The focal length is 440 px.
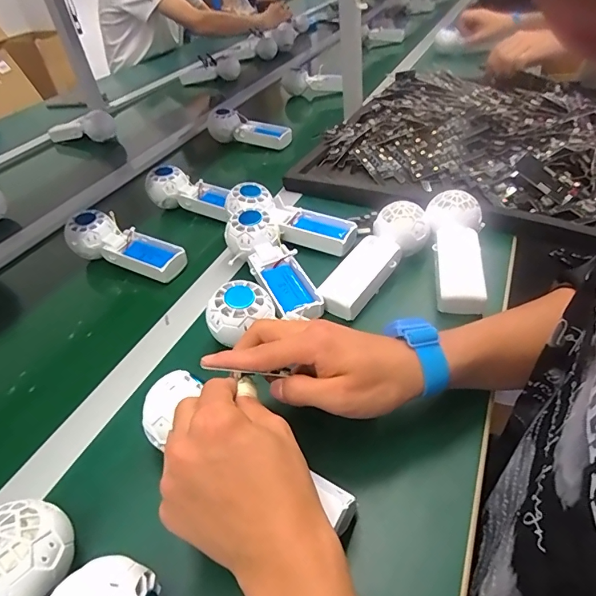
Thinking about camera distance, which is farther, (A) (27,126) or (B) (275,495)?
(A) (27,126)

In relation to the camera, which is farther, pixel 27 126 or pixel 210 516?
pixel 27 126

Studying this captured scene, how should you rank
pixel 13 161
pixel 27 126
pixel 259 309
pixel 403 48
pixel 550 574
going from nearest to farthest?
pixel 550 574
pixel 259 309
pixel 13 161
pixel 27 126
pixel 403 48

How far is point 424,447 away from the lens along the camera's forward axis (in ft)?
1.119

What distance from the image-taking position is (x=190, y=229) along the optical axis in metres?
0.642

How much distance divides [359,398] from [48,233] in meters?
0.592

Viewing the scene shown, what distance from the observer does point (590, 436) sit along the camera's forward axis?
195mm

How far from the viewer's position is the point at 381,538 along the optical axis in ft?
0.982

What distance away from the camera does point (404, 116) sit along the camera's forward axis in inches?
27.96

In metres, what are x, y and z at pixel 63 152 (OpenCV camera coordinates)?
(-0.517, -0.321, 0.974)

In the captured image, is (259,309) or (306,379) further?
(259,309)

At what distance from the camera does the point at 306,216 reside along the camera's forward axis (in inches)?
22.12

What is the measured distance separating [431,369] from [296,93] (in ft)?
3.035

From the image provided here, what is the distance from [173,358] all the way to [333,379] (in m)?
0.203

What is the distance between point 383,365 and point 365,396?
2.5 cm

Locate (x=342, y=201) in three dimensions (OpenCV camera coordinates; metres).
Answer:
(0.062, -0.136, 0.623)

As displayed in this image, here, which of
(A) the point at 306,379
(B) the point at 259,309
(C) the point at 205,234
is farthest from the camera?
(C) the point at 205,234

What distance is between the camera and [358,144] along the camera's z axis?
70.3 cm

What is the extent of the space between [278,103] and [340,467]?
36.97 inches

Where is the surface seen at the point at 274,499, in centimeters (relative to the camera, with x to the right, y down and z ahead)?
(-1.2, 10.6, 22.8)

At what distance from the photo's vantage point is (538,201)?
0.552 meters

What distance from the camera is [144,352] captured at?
445mm

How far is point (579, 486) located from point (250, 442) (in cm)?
15.7
